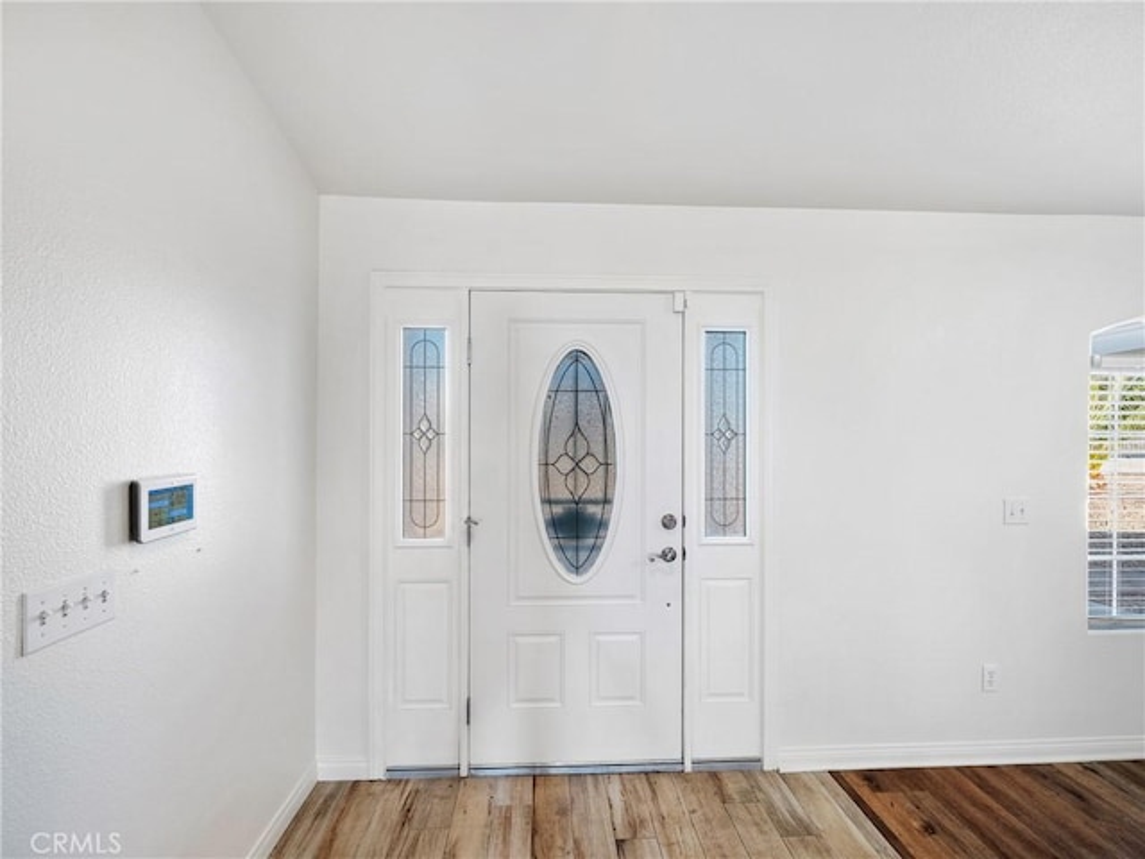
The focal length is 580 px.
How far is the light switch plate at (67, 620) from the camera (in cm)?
105.0
